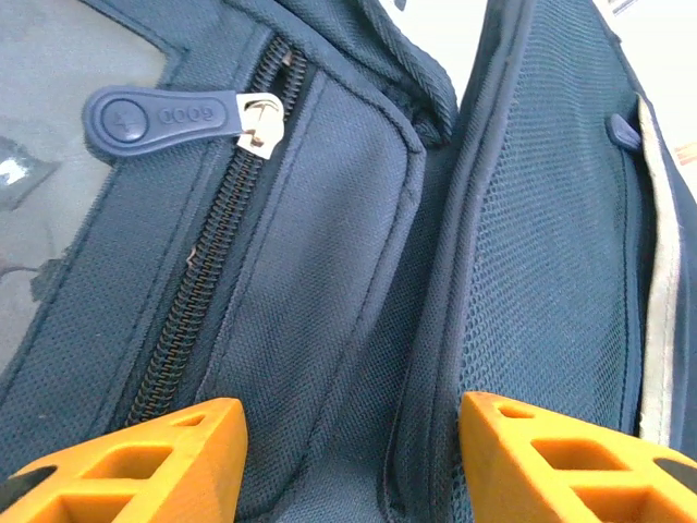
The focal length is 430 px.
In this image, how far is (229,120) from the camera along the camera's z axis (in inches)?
4.13

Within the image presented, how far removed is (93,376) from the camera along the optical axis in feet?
0.302

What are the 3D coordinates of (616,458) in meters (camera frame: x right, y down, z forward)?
(0.041, 0.030, 0.064)

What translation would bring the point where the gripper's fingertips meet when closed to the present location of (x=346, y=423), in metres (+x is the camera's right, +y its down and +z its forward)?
(-0.001, 0.008, 0.018)

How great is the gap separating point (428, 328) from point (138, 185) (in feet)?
0.252

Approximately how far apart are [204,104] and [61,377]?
0.226ft

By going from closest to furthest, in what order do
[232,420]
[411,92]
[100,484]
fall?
[100,484]
[232,420]
[411,92]

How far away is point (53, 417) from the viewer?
88 mm

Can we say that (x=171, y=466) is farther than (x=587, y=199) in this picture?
No

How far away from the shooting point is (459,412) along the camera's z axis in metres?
0.094

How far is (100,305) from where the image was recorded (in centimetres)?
9.4

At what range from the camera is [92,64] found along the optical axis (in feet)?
0.321

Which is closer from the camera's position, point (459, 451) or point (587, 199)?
point (459, 451)

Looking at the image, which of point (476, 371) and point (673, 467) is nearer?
point (673, 467)

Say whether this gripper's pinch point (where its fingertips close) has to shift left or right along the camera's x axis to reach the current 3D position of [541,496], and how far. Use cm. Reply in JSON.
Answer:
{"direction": "right", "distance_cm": 2.4}

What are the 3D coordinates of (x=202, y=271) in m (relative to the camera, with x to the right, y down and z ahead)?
(-0.034, 0.002, 0.102)

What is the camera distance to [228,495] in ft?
0.273

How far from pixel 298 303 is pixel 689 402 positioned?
0.545 ft

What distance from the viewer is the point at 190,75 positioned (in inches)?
4.13

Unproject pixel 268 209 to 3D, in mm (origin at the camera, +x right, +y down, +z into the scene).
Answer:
(-19, -13, 109)

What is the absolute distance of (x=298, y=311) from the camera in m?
0.110

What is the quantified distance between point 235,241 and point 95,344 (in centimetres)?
3.9

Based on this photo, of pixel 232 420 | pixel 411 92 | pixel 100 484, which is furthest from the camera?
pixel 411 92

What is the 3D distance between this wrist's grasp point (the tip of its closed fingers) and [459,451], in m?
0.025

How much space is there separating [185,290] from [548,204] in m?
0.114

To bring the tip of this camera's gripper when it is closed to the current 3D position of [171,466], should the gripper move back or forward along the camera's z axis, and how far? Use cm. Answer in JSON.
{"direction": "back", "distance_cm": 2.8}

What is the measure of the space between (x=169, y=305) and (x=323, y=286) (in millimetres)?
37
